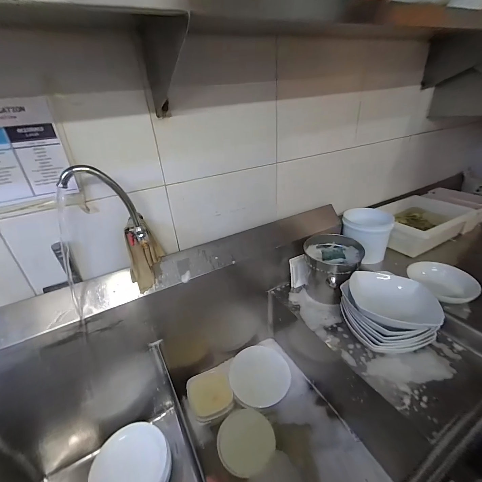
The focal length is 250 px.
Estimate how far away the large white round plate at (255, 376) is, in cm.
95.5
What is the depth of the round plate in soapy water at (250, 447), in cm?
80.6
